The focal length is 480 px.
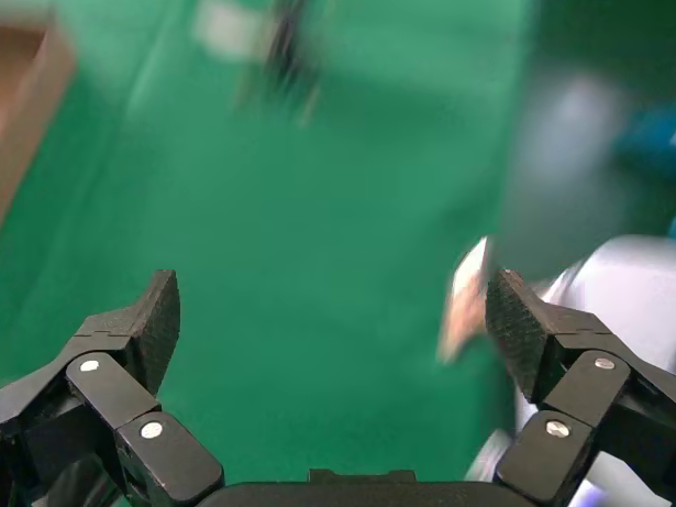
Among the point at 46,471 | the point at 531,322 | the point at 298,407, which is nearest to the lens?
the point at 46,471

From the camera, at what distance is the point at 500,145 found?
0.382m

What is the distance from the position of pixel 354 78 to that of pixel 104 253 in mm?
239

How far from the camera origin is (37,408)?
3.65 inches

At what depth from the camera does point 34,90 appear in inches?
14.37

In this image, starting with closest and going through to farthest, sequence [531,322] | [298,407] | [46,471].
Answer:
[46,471], [531,322], [298,407]

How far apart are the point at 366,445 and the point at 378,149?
0.709 ft

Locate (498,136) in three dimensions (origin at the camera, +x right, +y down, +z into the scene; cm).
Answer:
(12.5, -9.2, 38.5)

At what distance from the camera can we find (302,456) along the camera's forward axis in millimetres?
319

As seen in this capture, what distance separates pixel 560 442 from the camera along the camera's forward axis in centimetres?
8.2

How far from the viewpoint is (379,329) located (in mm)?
342

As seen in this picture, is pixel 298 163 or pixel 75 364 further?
pixel 298 163

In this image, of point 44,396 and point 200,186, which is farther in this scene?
point 200,186

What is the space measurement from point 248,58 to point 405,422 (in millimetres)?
309

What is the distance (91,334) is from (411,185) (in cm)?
29.1

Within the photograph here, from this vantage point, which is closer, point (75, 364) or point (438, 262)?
point (75, 364)

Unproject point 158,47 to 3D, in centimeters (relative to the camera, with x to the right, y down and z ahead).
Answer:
(-15.2, -17.5, 39.6)

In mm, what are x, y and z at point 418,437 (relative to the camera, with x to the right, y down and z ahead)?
(53, 123, 323)

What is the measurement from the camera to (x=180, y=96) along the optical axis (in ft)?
1.258

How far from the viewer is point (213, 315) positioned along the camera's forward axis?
0.343 metres

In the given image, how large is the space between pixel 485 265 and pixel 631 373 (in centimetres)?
25.1

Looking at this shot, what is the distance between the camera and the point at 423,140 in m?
0.378

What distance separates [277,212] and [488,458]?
223 mm
